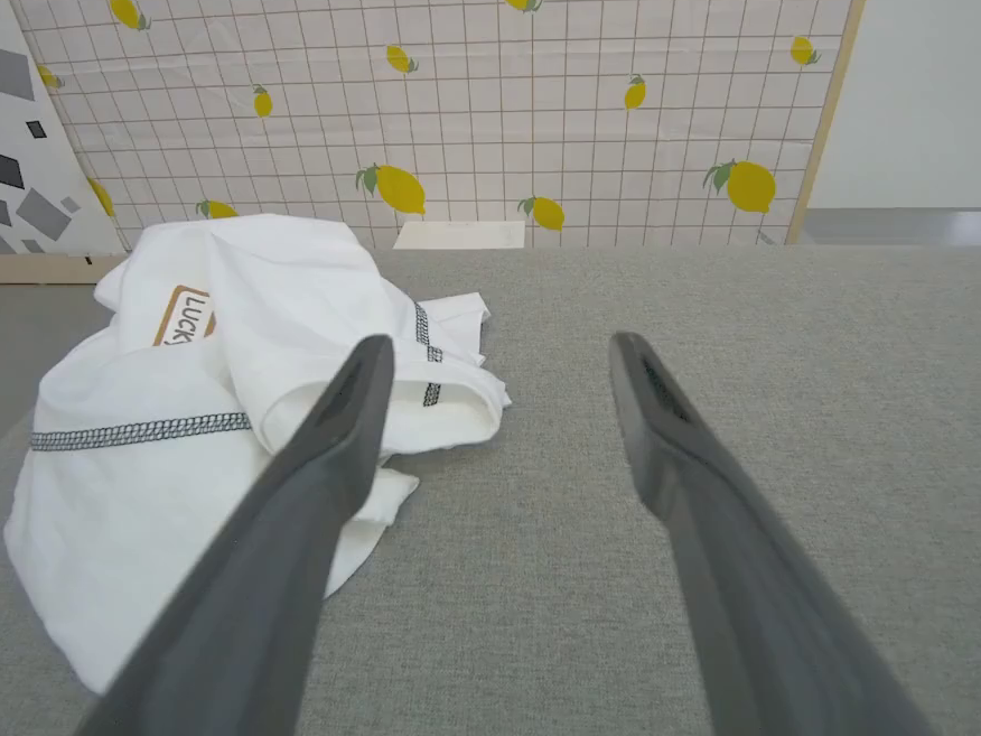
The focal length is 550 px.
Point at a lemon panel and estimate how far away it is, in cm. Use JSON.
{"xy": [550, 98], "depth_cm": 84.6}
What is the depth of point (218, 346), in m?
0.238
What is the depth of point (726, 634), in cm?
6.4
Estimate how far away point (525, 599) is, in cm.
21.7
